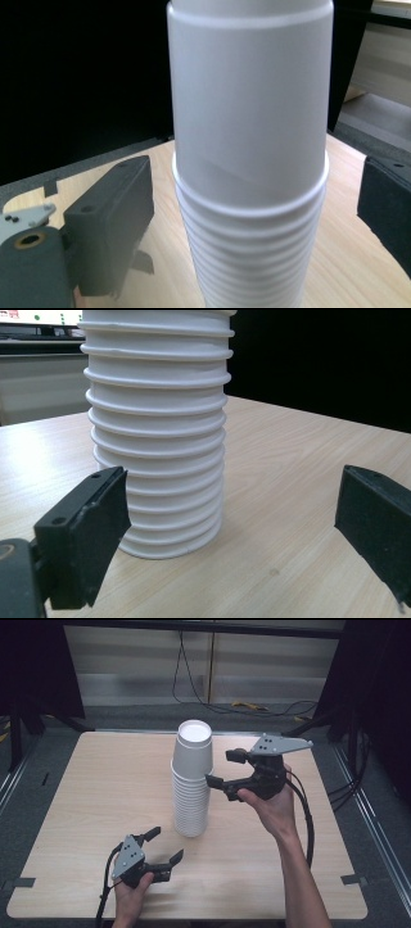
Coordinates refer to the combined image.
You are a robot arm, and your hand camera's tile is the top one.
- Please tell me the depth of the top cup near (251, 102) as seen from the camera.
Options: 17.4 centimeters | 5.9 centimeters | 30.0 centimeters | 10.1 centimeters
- 10.1 centimeters
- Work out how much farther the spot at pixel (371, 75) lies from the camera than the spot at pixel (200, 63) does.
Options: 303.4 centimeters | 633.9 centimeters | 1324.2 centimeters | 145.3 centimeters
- 145.3 centimeters
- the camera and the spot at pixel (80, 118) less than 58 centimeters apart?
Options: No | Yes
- No
